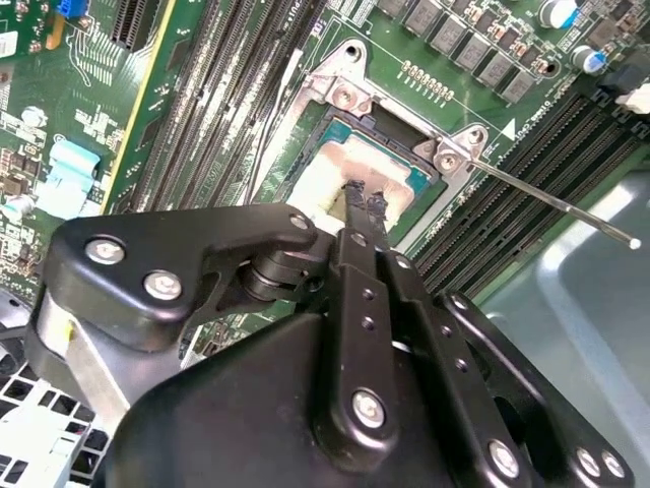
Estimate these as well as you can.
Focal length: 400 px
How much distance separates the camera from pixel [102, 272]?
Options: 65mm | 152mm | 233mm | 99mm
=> 65mm
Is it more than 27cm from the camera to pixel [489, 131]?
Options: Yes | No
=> No
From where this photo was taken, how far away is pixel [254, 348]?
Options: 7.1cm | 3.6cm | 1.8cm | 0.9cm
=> 7.1cm
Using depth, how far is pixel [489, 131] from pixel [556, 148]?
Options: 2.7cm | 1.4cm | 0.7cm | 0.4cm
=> 2.7cm
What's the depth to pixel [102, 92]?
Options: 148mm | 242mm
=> 148mm
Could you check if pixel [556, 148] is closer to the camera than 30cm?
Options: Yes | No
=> Yes
